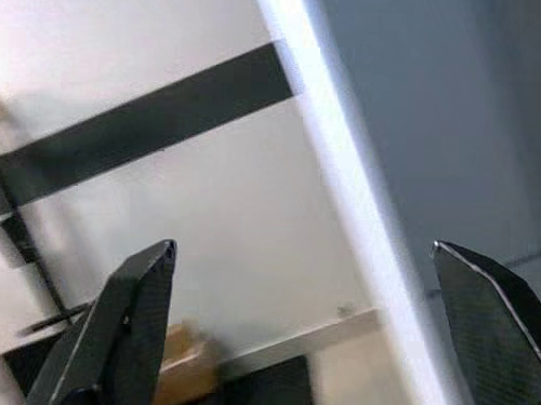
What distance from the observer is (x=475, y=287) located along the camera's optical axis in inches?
3.46

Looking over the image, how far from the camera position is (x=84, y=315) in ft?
0.255

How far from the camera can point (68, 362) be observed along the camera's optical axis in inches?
2.63

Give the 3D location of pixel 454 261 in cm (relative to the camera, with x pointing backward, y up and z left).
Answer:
(-9.7, -1.3, -4.1)

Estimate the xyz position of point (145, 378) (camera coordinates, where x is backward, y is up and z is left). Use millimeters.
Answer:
(-82, -33, 23)

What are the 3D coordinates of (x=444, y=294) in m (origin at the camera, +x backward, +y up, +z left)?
(-0.103, -0.022, -0.041)

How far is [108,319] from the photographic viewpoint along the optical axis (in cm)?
7.4

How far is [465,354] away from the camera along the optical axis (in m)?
0.093

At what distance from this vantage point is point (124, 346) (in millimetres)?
73

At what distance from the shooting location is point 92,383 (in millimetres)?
64

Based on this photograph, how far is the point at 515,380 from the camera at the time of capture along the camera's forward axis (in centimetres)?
7.3

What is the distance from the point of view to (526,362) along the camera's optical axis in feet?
0.234

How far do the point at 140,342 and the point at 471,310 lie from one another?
0.065m

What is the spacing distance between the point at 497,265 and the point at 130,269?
74 mm
